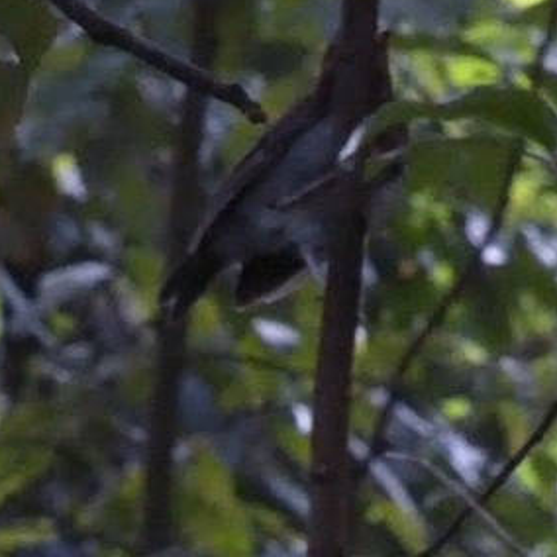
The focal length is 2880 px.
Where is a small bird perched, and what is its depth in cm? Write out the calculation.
Position in the image: (277, 202)
Endpoints: (179, 314), (385, 36)
Apparent size = √((385 − 179)² + (314 − 36)²) = 346 px
True size ≈ 14.0 cm
Distance from the camera = focal length × true size ÷ apparent size = 2880 × 14.0 ÷ 346 = 116.5 cm
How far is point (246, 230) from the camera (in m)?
1.197
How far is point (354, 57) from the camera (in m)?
0.878
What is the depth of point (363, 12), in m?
0.864
